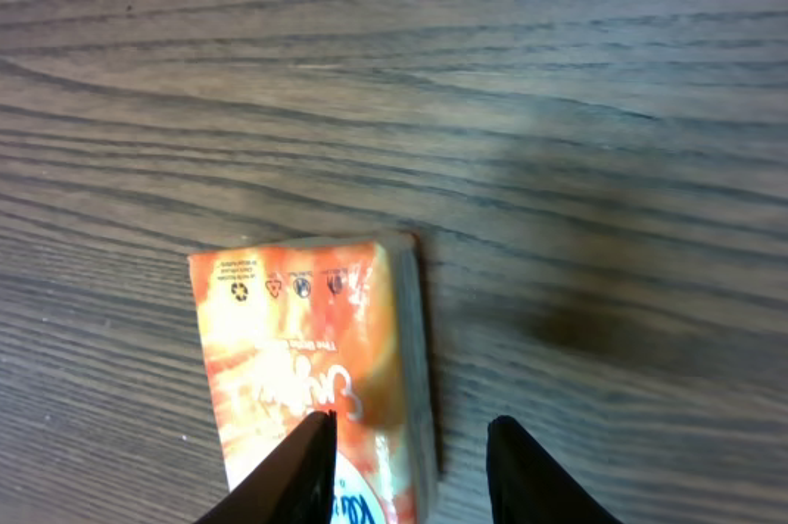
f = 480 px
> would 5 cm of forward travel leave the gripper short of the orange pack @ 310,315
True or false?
False.
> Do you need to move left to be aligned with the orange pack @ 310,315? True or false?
True.
